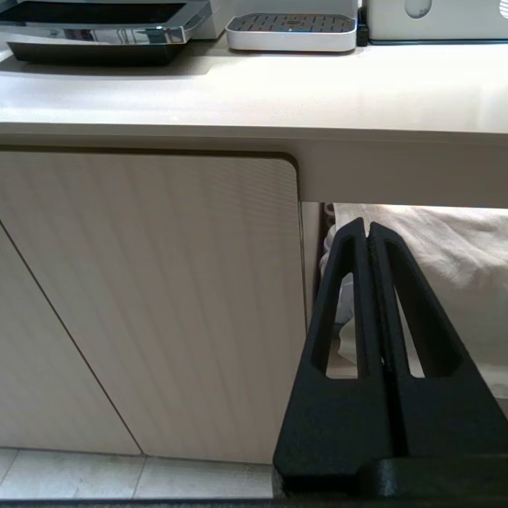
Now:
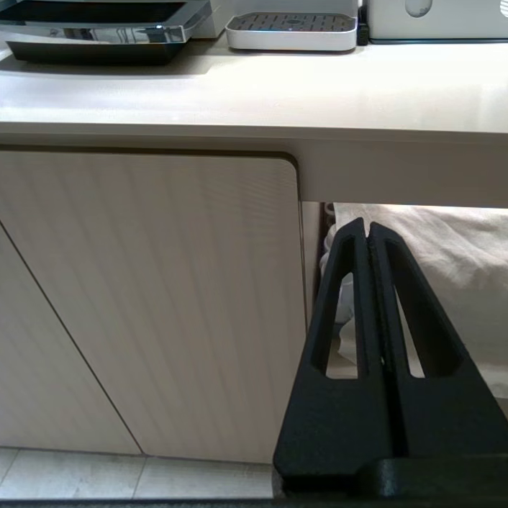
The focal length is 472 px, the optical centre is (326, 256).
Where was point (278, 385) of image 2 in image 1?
[277, 385]
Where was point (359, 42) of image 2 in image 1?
[359, 43]
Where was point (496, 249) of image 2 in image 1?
[495, 249]
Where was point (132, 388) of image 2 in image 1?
[132, 389]
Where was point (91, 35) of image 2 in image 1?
[92, 36]
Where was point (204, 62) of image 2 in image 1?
[205, 63]
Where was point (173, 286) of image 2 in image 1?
[173, 286]
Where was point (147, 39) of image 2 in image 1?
[148, 40]
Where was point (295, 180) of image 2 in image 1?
[295, 180]
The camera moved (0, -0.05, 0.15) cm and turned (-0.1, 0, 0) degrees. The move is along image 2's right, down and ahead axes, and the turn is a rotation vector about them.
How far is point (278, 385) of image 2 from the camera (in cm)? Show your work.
Same point in image 1: (277, 385)
Lens distortion: small
Corrected for the turn = (277, 385) rotated by (0.1, 0, 0) degrees = (277, 384)
Shift in x = 277 − 278 = -1 px, too small to triangulate
Depth ≈ 86.3 cm
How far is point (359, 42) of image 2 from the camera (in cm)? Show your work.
Same point in image 1: (359, 43)
Lens distortion: small
Corrected for the turn = (359, 43) rotated by (0.1, 0, 0) degrees = (359, 42)
Shift in x = 359 − 359 = 0 px, too small to triangulate
Depth ≈ 70.0 cm
